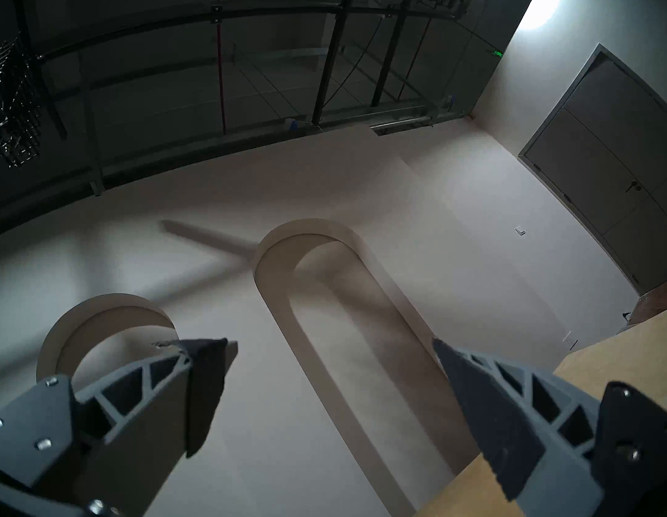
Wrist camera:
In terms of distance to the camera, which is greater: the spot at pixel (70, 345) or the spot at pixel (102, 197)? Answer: the spot at pixel (102, 197)
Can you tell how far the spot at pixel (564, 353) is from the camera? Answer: around 1.83m
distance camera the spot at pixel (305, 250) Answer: around 2.15m
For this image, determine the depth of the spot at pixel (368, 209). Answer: around 2.22m
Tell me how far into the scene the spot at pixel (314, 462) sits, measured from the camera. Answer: around 1.30m
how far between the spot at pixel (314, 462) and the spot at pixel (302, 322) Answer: around 0.79m
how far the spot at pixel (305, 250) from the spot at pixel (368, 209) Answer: around 0.56m
